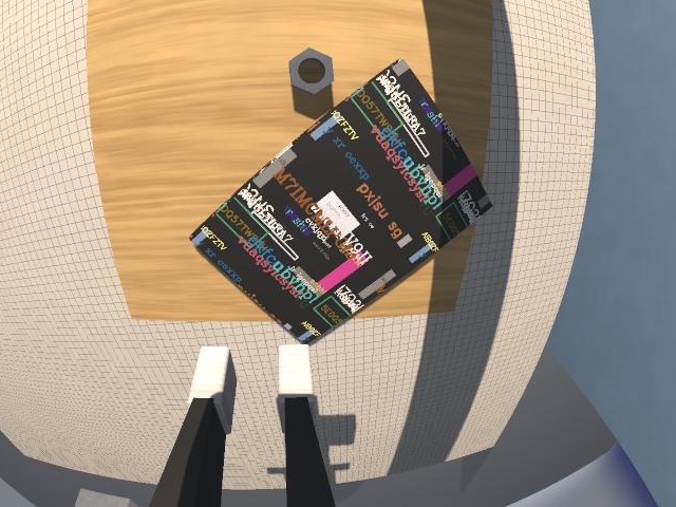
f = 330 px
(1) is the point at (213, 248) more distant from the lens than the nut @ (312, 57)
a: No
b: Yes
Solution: b
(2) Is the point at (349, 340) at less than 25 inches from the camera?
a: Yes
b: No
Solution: a
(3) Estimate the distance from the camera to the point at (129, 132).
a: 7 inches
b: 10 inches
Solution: a
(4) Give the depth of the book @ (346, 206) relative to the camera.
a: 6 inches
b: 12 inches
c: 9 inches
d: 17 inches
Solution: c
